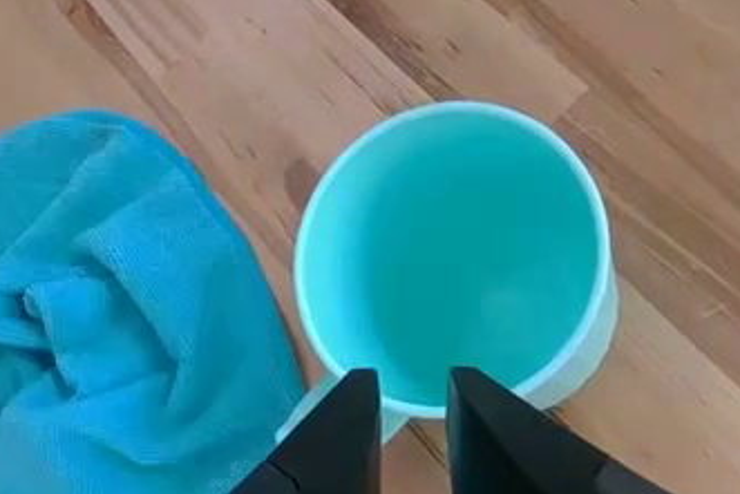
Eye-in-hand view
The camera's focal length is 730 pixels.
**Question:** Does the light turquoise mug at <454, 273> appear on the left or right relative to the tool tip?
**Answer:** Right.

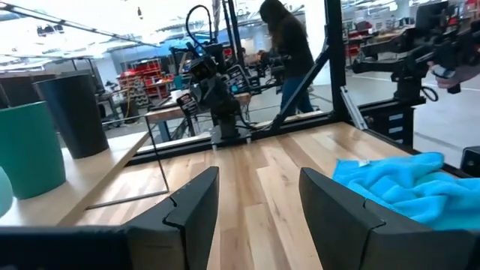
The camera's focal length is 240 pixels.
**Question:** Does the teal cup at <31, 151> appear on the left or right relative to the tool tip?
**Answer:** Left.

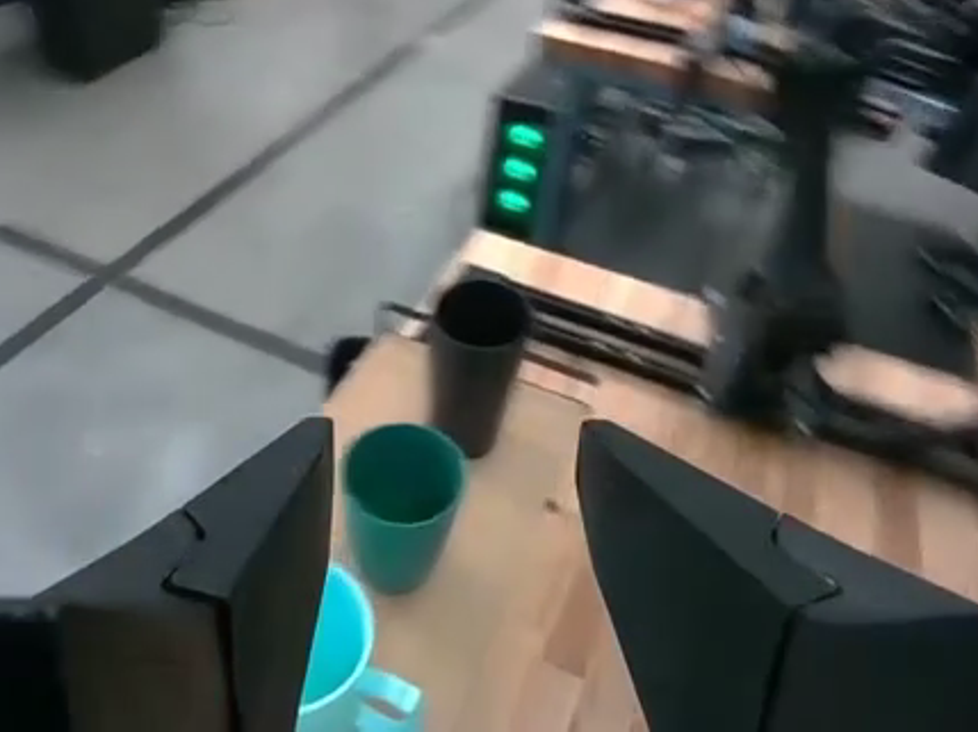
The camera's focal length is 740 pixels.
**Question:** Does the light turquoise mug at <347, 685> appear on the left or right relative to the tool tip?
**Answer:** Left.

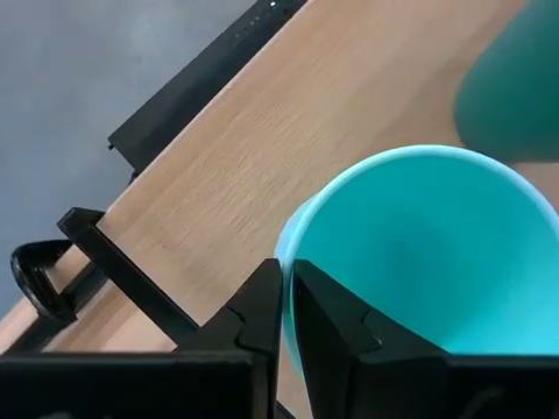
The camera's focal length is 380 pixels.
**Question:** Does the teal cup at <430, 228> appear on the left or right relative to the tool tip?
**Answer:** Right.

